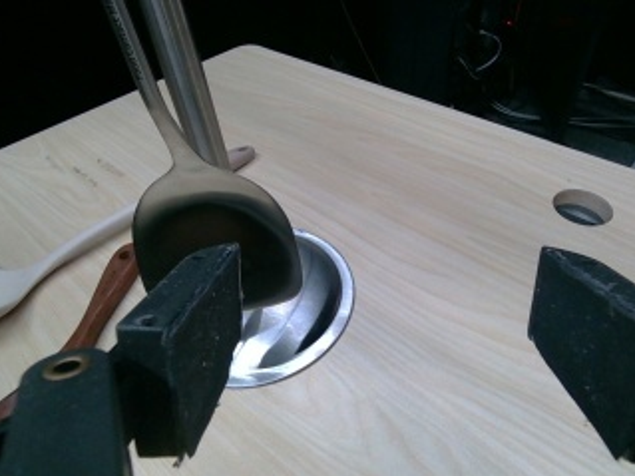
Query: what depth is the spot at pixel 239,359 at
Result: Depth: 0.292 m.
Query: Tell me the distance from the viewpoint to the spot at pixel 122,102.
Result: It's 0.577 m away.
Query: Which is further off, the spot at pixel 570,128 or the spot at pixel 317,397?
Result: It would be the spot at pixel 570,128.
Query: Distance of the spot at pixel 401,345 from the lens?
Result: 0.290 m, roughly.
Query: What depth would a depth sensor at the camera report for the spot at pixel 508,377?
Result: About 0.267 m from the camera.
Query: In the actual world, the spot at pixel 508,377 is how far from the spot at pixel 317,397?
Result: Around 0.122 m.
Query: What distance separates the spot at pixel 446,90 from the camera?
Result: The camera is 1.394 m from the spot at pixel 446,90.
